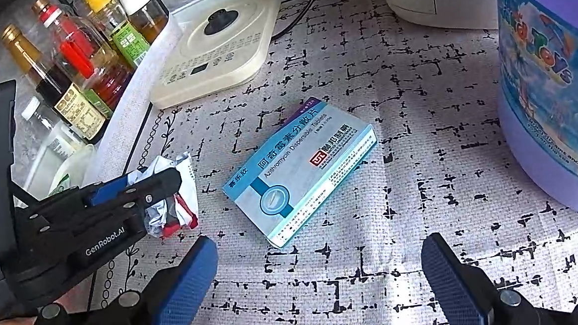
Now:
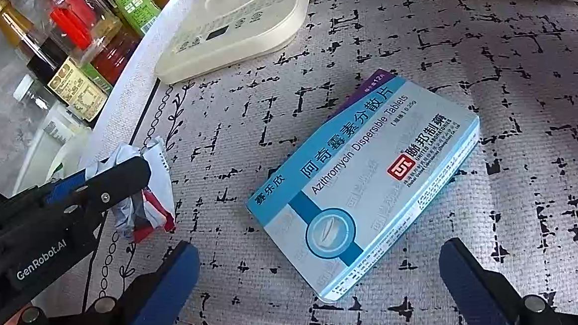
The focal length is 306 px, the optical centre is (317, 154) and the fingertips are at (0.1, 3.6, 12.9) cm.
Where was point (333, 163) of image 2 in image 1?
[278, 158]
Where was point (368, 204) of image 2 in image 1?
[297, 181]
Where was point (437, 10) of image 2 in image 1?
[365, 47]
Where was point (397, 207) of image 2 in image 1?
[314, 182]
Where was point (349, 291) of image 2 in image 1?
[289, 241]
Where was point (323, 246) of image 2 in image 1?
[270, 208]
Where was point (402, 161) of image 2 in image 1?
[318, 154]
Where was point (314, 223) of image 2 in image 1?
[265, 195]
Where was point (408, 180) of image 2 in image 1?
[321, 165]
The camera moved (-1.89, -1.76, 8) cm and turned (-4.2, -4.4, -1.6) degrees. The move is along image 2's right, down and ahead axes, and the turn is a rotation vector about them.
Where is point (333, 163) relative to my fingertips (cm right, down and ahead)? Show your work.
In image 1: (278, 158)
Lens distortion: small
With the camera's turn undone = (278, 158) rotated by (4.2, 4.4, 1.6) degrees = (302, 135)
Parallax in x = 302 − 333 = -31 px
Pixels from centre = 302 − 317 = -15 px
Depth = (focal length × move right − pixels from centre × move ahead) / parallax = (306 × (-1.89) − (-15) × 8) / (-31) = (-578.34 − (-120)) / (-31) = -458.34 / (-31) = 14.8 cm
Right of the camera = (x − centre x) × depth / focal length = (333 − 317) × 14.8 / 306 = 0.8 cm
Down from the camera = (y − centre y) × depth / focal length = (163 − 154) × 14.8 / 306 = 0.4 cm
Offset = (right, down, depth) − fingertips = (0.8, 0.4, 14.8) − (0.1, 3.6, 12.9) = (0.7, -3.2, 1.9) cm
If I closed now, would that point be between the fingertips? no
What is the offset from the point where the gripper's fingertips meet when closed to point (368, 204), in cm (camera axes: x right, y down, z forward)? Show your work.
In image 1: (297, 181)
Lens distortion: small
With the camera's turn undone = (297, 181) rotated by (4.2, 4.4, 1.6) degrees = (320, 158)
Parallax in x = 320 − 368 = -48 px
Pixels from centre = 320 − 317 = 3 px
Depth = (focal length × move right − pixels from centre × move ahead) / parallax = (306 × (-1.89) − 3 × 8) / (-48) = (-578.34 − 24) / (-48) = -602.34 / (-48) = 12.5 cm
Right of the camera = (x − centre x) × depth / focal length = (368 − 317) × 12.5 / 306 = 2.1 cm
Down from the camera = (y − centre y) × depth / focal length = (204 − 154) × 12.5 / 306 = 2.0 cm
Offset = (right, down, depth) − fingertips = (2.1, 2.0, 12.5) − (0.1, 3.6, 12.9) = (2.0, -1.6, -0.4) cm
If I closed now, would that point be between the fingertips? maybe
